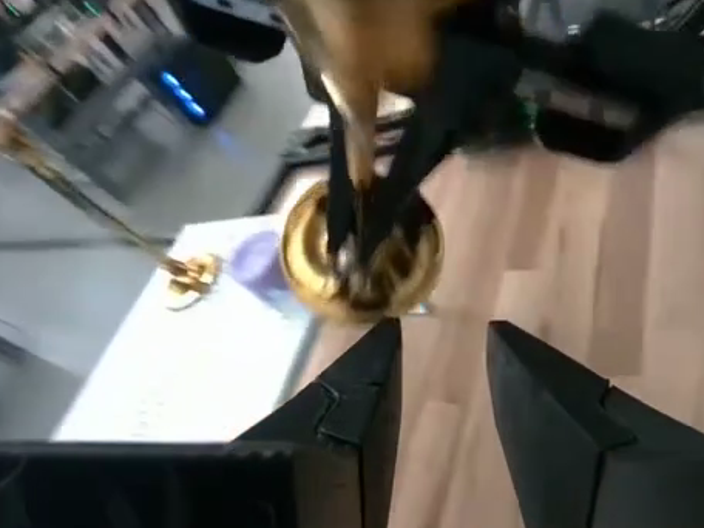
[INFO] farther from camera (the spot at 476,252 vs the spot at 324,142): spot at 324,142
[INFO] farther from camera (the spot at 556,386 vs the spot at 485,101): spot at 485,101
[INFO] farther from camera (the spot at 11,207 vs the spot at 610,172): spot at 11,207
